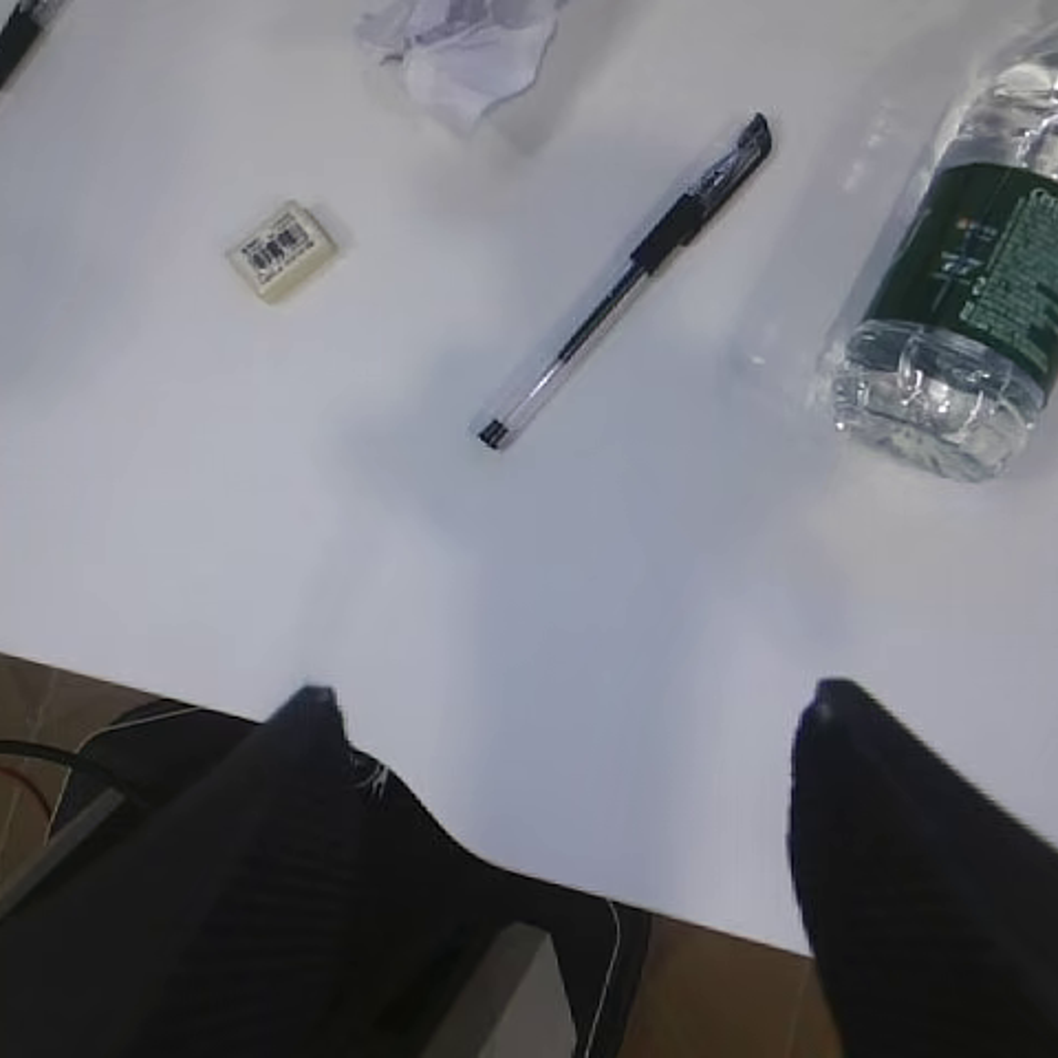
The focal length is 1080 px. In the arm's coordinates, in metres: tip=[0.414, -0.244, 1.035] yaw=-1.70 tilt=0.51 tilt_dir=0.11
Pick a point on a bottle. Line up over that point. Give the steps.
Bottle: pixel (990, 252)
Spot straight below the gripper: (645, 607)
Error right in the image ≈ 0.102 m
Error up in the image ≈ 0.104 m
Image right, in the arm's axes = (cos(yaw), sin(yaw)) = (cos(-1.70), sin(-1.70)) = (-0.129, -0.992)
Image up, in the arm's axes = (-sin(yaw), cos(yaw)) = (0.992, -0.129)
Move = error right · image right + error up · image up = 0.102 · (-0.129, -0.992) + 0.104 · (0.992, -0.129) = (0.090, -0.115) m
Goal = tip + move = (0.414, -0.244) + (0.090, -0.115) = (0.504, -0.359) m
Distance to move = √(0.090² + (-0.115)²) = 0.146 m
Already lined up (within 0.02 m)? 0.146 ≥ 0.02, so no
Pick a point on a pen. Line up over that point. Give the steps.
Pen: pixel (627, 289)
Spot straight below the gripper: (645, 607)
Error right in the image ≈ -0.005 m
Error up in the image ≈ 0.111 m
Image right, in the arm's axes = (cos(yaw), sin(yaw)) = (cos(-1.70), sin(-1.70)) = (-0.129, -0.992)
Image up, in the arm's axes = (-sin(yaw), cos(yaw)) = (0.992, -0.129)
Move = error right · image right + error up · image up = -0.005 · (-0.129, -0.992) + 0.111 · (0.992, -0.129) = (0.111, -0.009) m
Goal = tip + move = (0.414, -0.244) + (0.111, -0.009) = (0.525, -0.253) m
Distance to move = √(0.111² + (-0.009)²) = 0.111 m
Already lined up (within 0.02 m)? 0.111 ≥ 0.02, so no
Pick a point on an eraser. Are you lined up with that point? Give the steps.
Eraser: pixel (281, 247)
Spot straight below the gripper: (645, 607)
Error right in the image ≈ -0.130 m
Error up in the image ≈ 0.128 m
Image right, in the arm's axes = (cos(yaw), sin(yaw)) = (cos(-1.70), sin(-1.70)) = (-0.129, -0.992)
Image up, in the arm's axes = (-sin(yaw), cos(yaw)) = (0.992, -0.129)
Move = error right · image right + error up · image up = -0.130 · (-0.129, -0.992) + 0.128 · (0.992, -0.129) = (0.144, 0.112) m
Goal = tip + move = (0.414, -0.244) + (0.144, 0.112) = (0.558, -0.132) m
Distance to move = √(0.144² + 0.112²) = 0.182 m
Lined up (within 0.02 m)? 0.182 ≥ 0.02, so no
